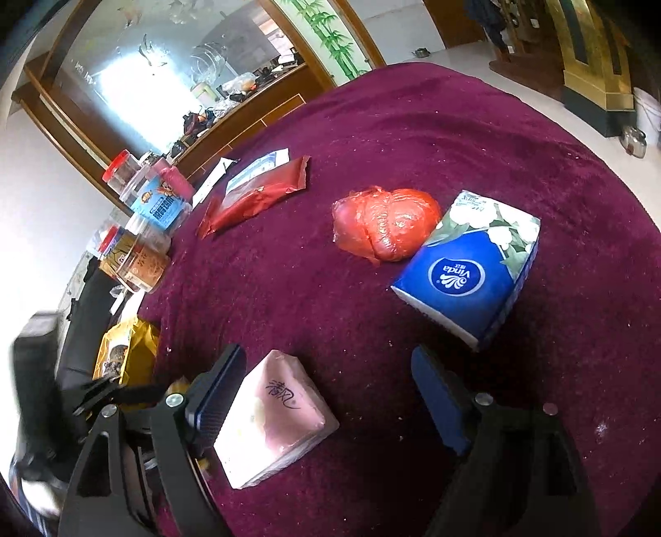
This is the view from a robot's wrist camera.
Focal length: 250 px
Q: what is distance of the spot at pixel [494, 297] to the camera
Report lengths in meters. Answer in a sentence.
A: Looking through the camera, the spot at pixel [494, 297] is about 0.09 metres away.
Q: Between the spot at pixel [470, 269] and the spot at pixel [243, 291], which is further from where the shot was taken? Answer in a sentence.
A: Between the spot at pixel [243, 291] and the spot at pixel [470, 269], the more distant from the lens is the spot at pixel [243, 291].
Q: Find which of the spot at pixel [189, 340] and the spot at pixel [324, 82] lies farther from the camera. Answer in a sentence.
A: Checking the spot at pixel [189, 340] against the spot at pixel [324, 82], the farther from the camera turns out to be the spot at pixel [324, 82].
